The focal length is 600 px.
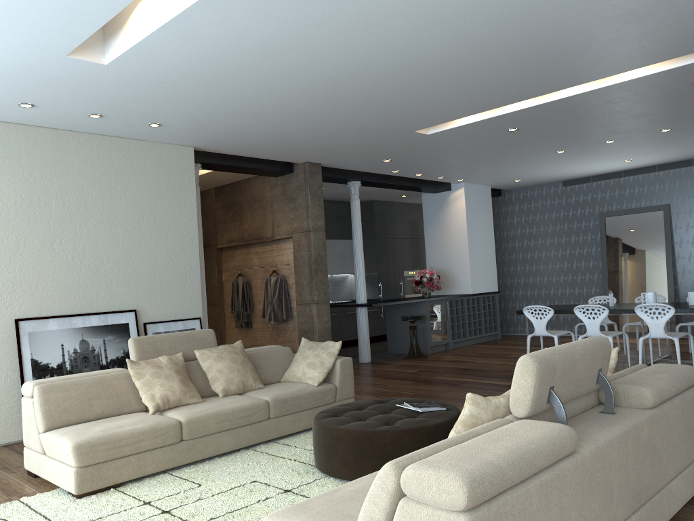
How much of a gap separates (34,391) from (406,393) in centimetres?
383

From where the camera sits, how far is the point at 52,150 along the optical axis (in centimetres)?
596

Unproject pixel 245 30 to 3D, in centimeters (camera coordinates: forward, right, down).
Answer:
(400, -68, -153)

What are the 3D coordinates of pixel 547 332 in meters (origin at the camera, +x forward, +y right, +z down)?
(8.18, 2.73, 0.97)

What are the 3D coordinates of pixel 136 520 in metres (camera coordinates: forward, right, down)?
(3.39, -1.19, 1.47)

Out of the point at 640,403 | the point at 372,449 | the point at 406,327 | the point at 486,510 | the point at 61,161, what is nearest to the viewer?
the point at 486,510

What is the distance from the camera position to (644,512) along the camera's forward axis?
2659 mm

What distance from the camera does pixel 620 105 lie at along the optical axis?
21.2 feet

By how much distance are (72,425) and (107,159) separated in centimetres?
309

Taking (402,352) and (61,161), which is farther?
(402,352)

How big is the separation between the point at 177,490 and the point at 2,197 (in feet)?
11.3

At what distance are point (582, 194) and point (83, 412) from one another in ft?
32.1

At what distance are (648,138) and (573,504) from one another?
7.36 meters

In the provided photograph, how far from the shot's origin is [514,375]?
2.47 meters

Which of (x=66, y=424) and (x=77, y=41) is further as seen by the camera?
(x=66, y=424)

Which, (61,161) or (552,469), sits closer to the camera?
(552,469)

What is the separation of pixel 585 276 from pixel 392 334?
154 inches

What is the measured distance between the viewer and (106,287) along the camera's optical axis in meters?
6.24

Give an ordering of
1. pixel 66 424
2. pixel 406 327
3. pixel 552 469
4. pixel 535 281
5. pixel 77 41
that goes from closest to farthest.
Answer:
pixel 552 469 → pixel 77 41 → pixel 66 424 → pixel 406 327 → pixel 535 281

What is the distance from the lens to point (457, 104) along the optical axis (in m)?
6.02

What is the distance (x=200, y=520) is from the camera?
10.9 ft

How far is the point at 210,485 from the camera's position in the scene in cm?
392

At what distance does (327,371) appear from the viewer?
17.8 feet
